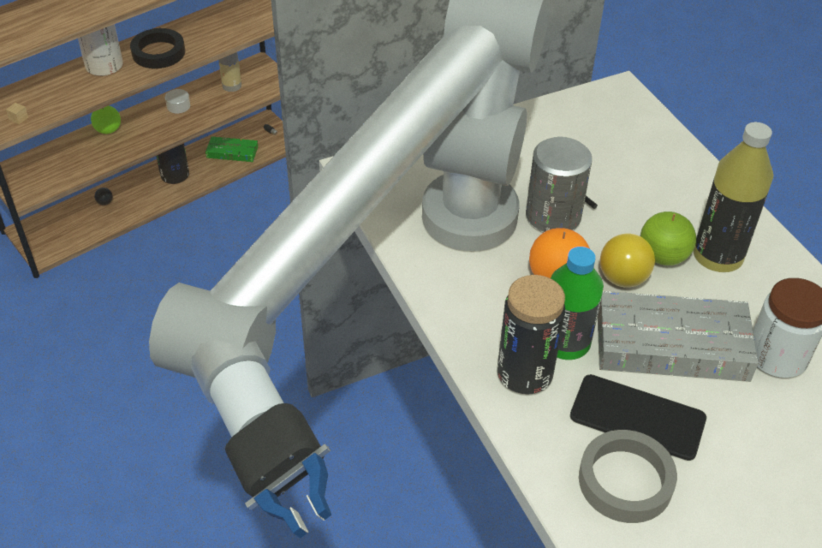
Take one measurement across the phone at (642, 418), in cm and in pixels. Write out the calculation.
Physical size ≈ 14.2 cm
Edge pixels: (576, 396), (700, 437)
Apparent size = sqrt((700 - 576)^2 + (437 - 396)^2) = 131 px
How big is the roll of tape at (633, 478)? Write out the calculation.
Physical size ≈ 9.8 cm
Edge pixels: (581, 461), (673, 491)
Apparent size = sqrt((673 - 581)^2 + (491 - 461)^2) = 97 px
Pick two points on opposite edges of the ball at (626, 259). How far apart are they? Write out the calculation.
Physical size ≈ 6.5 cm
Edge pixels: (608, 241), (646, 279)
Apparent size = sqrt((646 - 608)^2 + (279 - 241)^2) = 54 px
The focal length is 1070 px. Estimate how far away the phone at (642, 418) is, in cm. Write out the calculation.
Distance from the camera = focal length * physical size / apparent size = 1070 * 14.2 / 131 = 116.0 cm
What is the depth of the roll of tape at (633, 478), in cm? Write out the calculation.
Distance from the camera = focal length * physical size / apparent size = 1070 * 9.8 / 97 = 108.1 cm
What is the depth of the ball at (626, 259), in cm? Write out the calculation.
Distance from the camera = focal length * physical size / apparent size = 1070 * 6.5 / 54 = 128.8 cm
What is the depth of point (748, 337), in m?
1.235
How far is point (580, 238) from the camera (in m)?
1.302
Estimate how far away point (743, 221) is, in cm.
128.8
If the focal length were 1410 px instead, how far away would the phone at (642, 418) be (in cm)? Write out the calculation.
Distance from the camera = focal length * physical size / apparent size = 1410 * 14.2 / 131 = 152.8 cm
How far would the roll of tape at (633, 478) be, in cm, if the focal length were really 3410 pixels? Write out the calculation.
Distance from the camera = focal length * physical size / apparent size = 3410 * 9.8 / 97 = 344.5 cm
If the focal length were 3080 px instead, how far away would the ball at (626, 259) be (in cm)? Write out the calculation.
Distance from the camera = focal length * physical size / apparent size = 3080 * 6.5 / 54 = 370.7 cm
